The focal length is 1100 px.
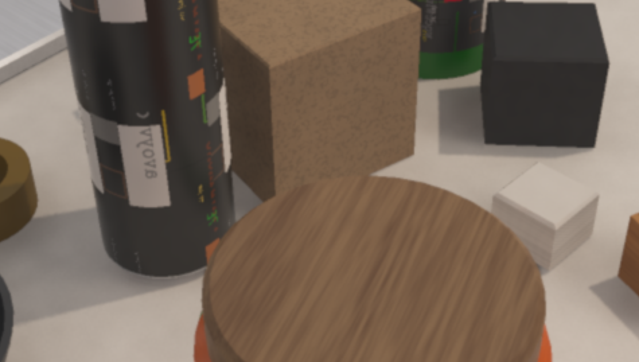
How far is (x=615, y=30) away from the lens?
1.792 ft

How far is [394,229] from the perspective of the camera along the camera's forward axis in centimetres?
26.0

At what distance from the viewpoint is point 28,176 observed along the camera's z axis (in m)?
0.438

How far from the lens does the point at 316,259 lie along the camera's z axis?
0.829ft

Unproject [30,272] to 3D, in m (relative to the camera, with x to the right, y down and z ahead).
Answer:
(-0.112, 0.036, 0.421)

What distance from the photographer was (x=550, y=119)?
1.527 ft

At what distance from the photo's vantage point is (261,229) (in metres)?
0.261

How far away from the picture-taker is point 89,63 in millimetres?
355

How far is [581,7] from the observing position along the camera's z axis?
0.476m

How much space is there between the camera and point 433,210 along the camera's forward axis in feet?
0.870
